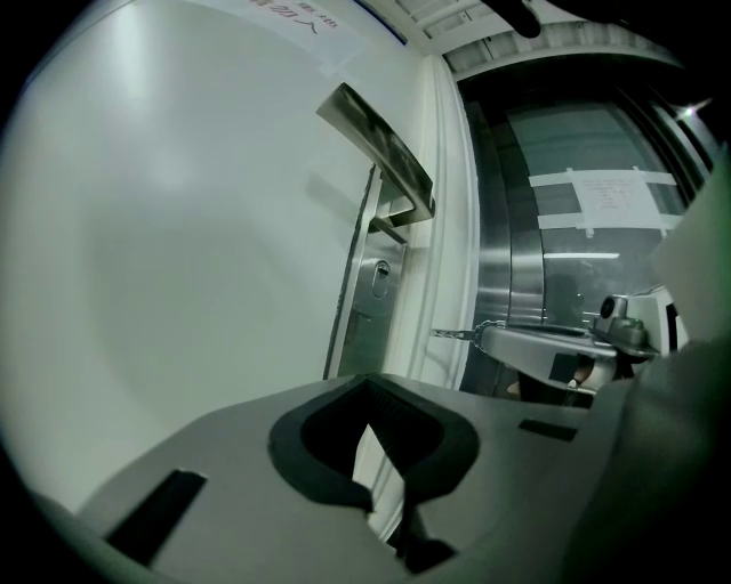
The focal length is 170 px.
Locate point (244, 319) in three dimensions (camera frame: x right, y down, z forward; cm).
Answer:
(-8.1, 1.9, 10.1)

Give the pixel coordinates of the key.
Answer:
(457, 333)

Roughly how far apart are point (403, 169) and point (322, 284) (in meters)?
0.11

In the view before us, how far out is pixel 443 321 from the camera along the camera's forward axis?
0.719ft

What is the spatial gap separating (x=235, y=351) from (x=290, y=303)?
0.05m

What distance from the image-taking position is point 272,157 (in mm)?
103

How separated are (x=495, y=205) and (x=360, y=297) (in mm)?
541

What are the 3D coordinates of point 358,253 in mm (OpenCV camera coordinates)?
(-8, -35, 157)

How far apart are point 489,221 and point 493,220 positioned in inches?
0.54

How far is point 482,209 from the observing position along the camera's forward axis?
1.447ft

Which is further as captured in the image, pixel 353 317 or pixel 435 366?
pixel 435 366

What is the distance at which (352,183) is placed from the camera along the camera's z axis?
157mm

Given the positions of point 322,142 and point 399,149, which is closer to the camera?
point 399,149

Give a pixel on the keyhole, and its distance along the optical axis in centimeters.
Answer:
(380, 274), 17.1 centimeters

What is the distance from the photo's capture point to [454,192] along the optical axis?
0.803 ft

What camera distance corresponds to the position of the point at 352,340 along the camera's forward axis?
0.509ft

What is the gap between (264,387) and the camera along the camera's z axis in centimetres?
10.8

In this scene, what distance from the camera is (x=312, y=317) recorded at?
0.14m

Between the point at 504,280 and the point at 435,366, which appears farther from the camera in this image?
the point at 504,280
